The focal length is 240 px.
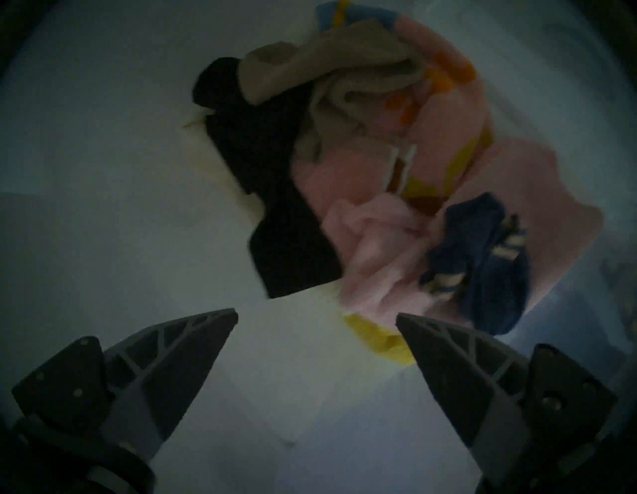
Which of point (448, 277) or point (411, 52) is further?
point (411, 52)

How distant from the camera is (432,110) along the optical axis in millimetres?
180

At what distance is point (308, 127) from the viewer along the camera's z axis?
0.624ft

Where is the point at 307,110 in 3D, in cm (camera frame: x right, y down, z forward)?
(-0.7, -10.7, 18.5)

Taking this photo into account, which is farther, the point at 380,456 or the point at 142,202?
the point at 142,202

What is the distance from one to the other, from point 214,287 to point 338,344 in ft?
0.63

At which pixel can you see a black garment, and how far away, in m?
(276, 214), 0.225 m

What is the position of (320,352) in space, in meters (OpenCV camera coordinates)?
(0.004, 0.131, 0.292)

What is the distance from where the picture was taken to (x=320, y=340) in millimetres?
292

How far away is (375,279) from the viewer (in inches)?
7.48

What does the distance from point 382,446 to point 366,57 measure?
1.331 feet

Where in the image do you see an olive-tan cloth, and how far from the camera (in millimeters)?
(309, 75), 171 millimeters

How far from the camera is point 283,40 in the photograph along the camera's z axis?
1.006ft

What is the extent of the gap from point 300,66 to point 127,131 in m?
0.34

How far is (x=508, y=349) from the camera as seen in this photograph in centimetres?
6.4

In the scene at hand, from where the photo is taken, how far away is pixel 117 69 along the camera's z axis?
267 millimetres

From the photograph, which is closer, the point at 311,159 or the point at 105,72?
the point at 311,159

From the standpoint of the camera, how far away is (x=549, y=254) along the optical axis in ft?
0.50

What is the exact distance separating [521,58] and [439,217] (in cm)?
23.6
